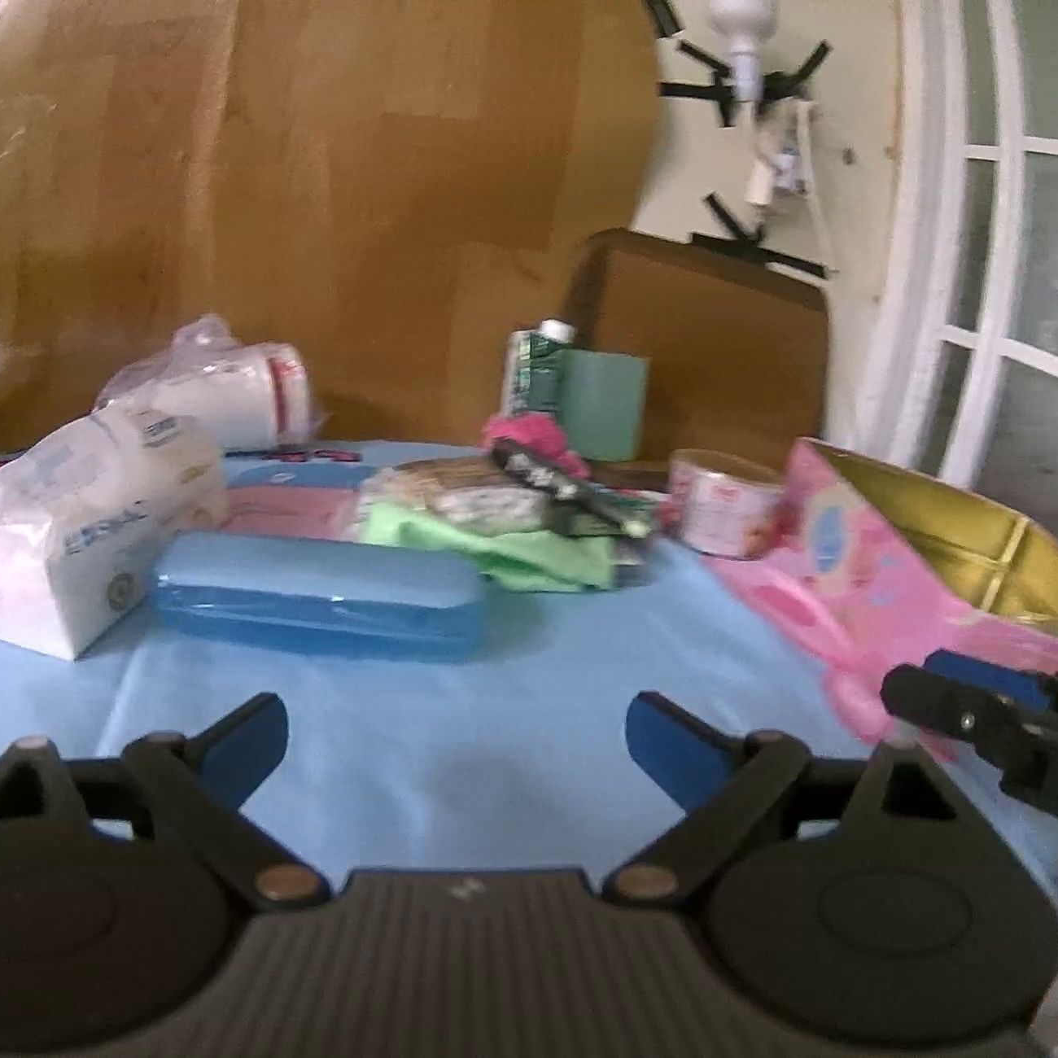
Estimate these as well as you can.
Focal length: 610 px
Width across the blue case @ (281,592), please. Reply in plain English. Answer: The blue case @ (281,592) has a width of 47 mm.
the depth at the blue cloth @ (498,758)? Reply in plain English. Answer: Judging by eye, the blue cloth @ (498,758) is 206 mm from the camera.
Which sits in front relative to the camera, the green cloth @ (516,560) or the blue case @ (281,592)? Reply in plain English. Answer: Looking at the green cloth @ (516,560) and the blue case @ (281,592), what sits nearer the lens is the blue case.
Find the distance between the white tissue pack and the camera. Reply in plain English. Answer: The camera's distance to the white tissue pack comes out to 190 mm.
